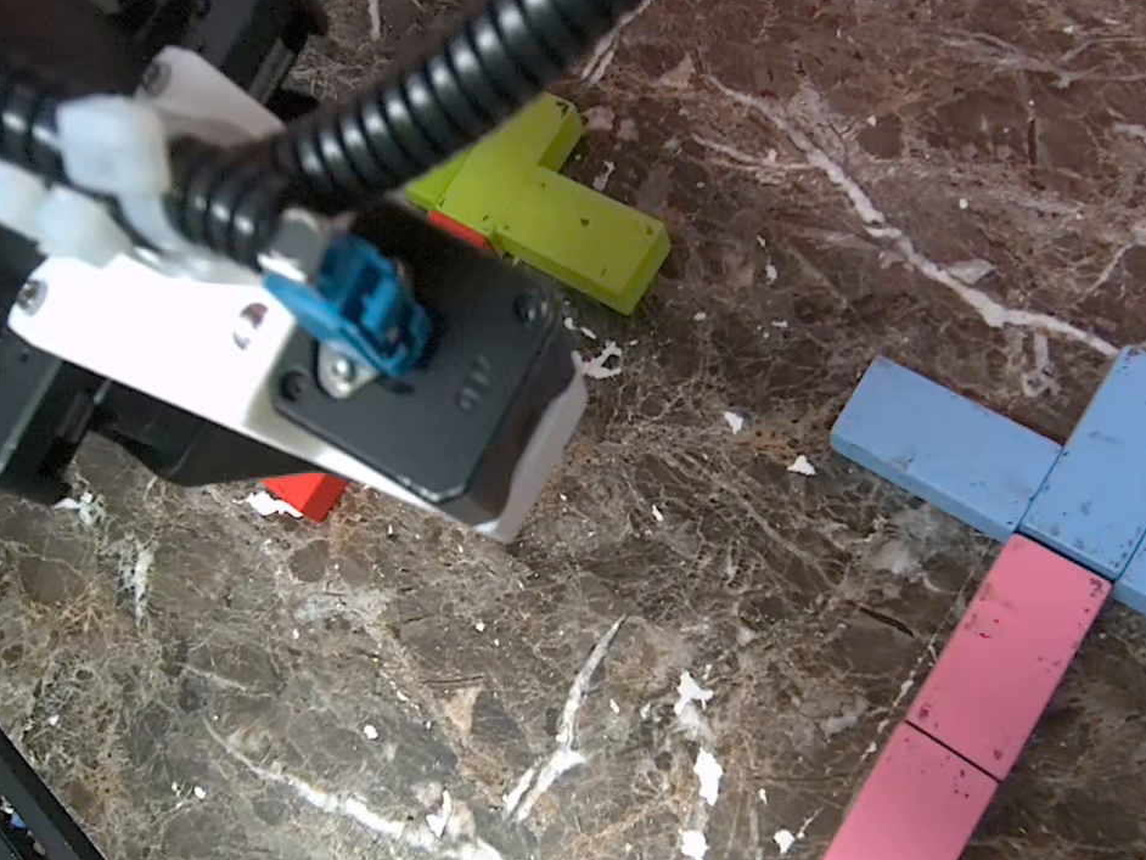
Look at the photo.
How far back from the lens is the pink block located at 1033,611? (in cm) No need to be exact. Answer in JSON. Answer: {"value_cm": 23}
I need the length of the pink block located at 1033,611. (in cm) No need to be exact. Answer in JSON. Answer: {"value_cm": 6}
